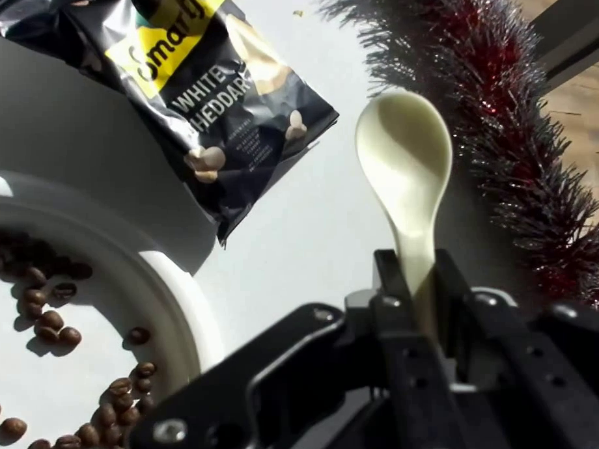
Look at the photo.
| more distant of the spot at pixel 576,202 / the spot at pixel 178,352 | The spot at pixel 576,202. |
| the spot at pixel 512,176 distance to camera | 13.8in. |
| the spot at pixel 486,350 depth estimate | 4.2in. |
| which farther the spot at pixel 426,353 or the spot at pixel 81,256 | The spot at pixel 81,256. |
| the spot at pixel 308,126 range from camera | 10.9in. |
